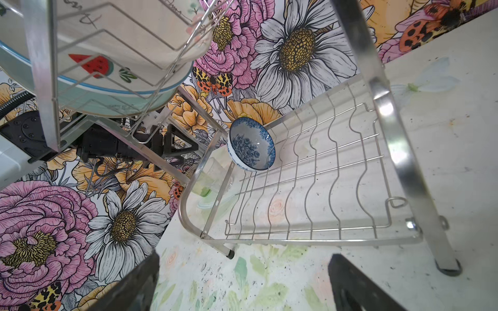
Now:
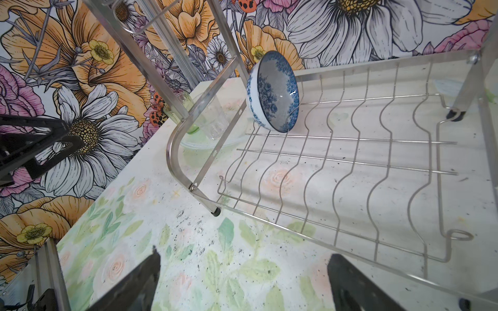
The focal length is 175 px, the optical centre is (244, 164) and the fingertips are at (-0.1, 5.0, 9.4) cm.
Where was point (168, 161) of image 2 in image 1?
[180, 219]
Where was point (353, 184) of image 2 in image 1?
[317, 191]
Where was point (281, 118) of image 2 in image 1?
[264, 159]
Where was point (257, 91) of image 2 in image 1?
[234, 148]
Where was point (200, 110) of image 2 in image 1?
[198, 173]
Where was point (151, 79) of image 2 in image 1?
[161, 166]
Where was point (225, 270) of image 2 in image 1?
[244, 305]
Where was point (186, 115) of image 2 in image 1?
[187, 181]
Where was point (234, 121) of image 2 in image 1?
[228, 174]
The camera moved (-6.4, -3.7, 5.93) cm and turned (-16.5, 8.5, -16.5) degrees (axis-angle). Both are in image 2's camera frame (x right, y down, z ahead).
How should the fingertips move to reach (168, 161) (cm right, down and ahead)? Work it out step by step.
Match in image 1: (180, 219)
Lens distortion: small
Without the rotation = (180, 219) rotated by (16.5, -8.5, 16.5) degrees = (145, 145)
Parallax in x = 145 - 168 = -23 px
Pixels from centre = 145 - 244 = -99 px
Depth = (focal length · move right - pixels from centre · move ahead) / parallax = (175 · (-6.4) - (-99) · 5.93) / (-23) = (-1120 - (-587.07)) / (-23) = -532.93 / (-23) = 23.2 cm
Right of the camera = (x - centre x) · depth / focal length = (168 - 244) · 23.2 / 175 = -10.1 cm
Down from the camera = (y - centre y) · depth / focal length = (161 - 164) · 23.2 / 175 = -0.4 cm
From the fingertips = (right, down, depth) - fingertips = (-10.1, -0.4, 23.2) - (-0.1, 5.0, 9.4) = (-10.0, -5.4, 13.8) cm
Between the fingers? no
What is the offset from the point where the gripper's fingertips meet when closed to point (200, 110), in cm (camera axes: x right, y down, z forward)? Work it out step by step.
Match in image 1: (198, 173)
Lens distortion: small
Without the rotation = (198, 173) rotated by (16.5, -8.5, 16.5) degrees = (174, 103)
Parallax in x = 174 - 200 = -26 px
Pixels from centre = 174 - 244 = -70 px
Depth = (focal length · move right - pixels from centre · move ahead) / parallax = (175 · (-6.4) - (-70) · 5.93) / (-26) = (-1120 - (-415.1)) / (-26) = -704.9 / (-26) = 27.1 cm
Right of the camera ≈ -6.7 cm
Down from the camera ≈ -7.8 cm
From the fingertips = (right, down, depth) - fingertips = (-6.7, -7.8, 27.1) - (-0.1, 5.0, 9.4) = (-6.6, -12.8, 17.7) cm
Between the fingers? no
